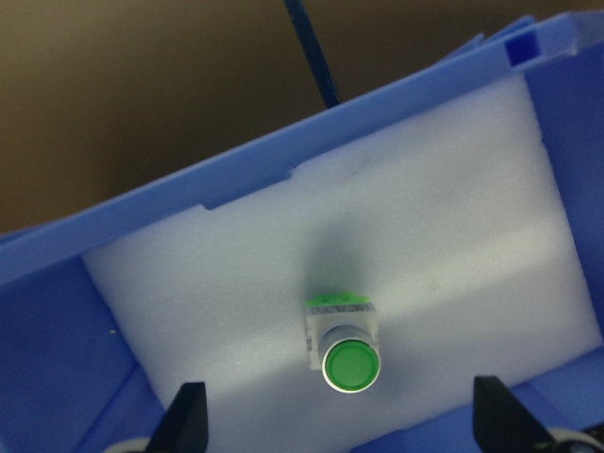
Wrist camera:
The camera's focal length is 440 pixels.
(1) the button seen at (x=349, y=351), width
Answer in millimetres.
Solution: about 32 mm
(2) Is it the blue bin seen at (x=235, y=169) or the button seen at (x=349, y=351) that's closer to the camera?
Solution: the blue bin
